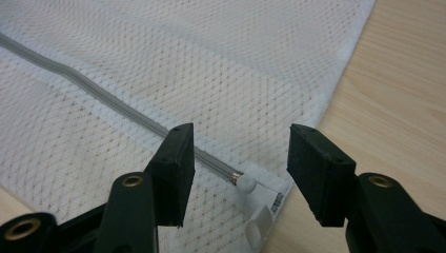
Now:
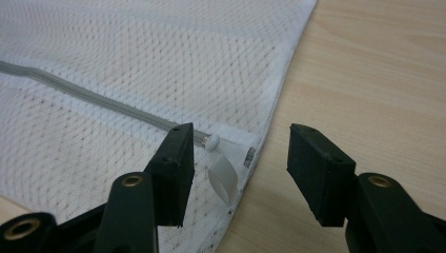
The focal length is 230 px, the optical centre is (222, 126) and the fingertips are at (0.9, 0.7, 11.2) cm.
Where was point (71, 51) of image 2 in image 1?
[106, 55]
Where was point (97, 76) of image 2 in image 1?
[131, 88]
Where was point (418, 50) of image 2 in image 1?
[437, 124]
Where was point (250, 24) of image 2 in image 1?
[287, 67]
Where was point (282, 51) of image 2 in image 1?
[318, 103]
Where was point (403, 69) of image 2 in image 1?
[423, 140]
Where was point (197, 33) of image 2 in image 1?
[238, 66]
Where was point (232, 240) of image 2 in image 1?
out of view
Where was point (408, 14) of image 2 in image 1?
[430, 88]
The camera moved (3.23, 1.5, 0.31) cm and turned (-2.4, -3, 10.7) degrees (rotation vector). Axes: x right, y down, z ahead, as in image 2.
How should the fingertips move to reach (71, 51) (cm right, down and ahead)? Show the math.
In image 1: (106, 55)
Lens distortion: small
With the camera's turn undone = (106, 55) rotated by (2.4, 3, -10.7) degrees = (108, 68)
Disparity in x = 108 − 71 = 37 px
Pixels from centre = 108 − 222 = -114 px
Depth = (focal length × move right − pixels from centre × move ahead) / disparity = (230 × 3.23 − (-114) × 0.31) / 37 = (742.9 − (-35.34)) / 37 = 778.24 / 37 = 21.0 cm
Right of the camera ≈ -14.0 cm
Down from the camera ≈ -6.9 cm
From the fingertips = (right, down, depth) − fingertips = (-14.0, -6.9, 21.0) − (0.9, 0.7, 11.2) = (-14.9, -7.6, 9.8) cm
If I closed now, would that point be between the fingertips? no
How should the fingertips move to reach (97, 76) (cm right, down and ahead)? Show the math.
In image 1: (131, 88)
Lens distortion: small
With the camera's turn undone = (131, 88) rotated by (2.4, 3, -10.7) degrees = (138, 95)
Disparity in x = 138 − 97 = 41 px
Pixels from centre = 138 − 222 = -84 px
Depth = (focal length × move right − pixels from centre × move ahead) / disparity = (230 × 3.23 − (-84) × 0.31) / 41 = (742.9 − (-26.04)) / 41 = 768.94 / 41 = 18.8 cm
Right of the camera ≈ -10.4 cm
Down from the camera ≈ -4.1 cm
From the fingertips = (right, down, depth) − fingertips = (-10.4, -4.1, 18.8) − (0.9, 0.7, 11.2) = (-11.3, -4.8, 7.6) cm
If I closed now, would that point be between the fingertips? no
